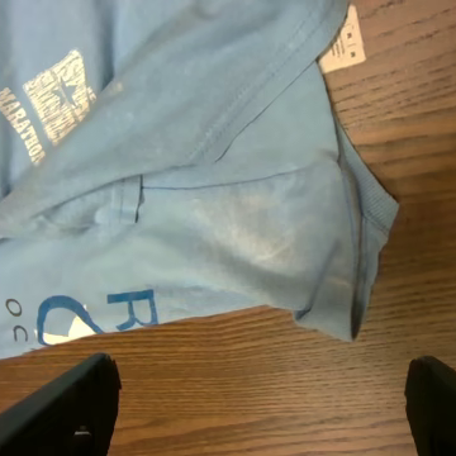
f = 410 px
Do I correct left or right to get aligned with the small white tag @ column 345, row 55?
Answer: right
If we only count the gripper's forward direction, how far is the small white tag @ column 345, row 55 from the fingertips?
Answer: 6 in
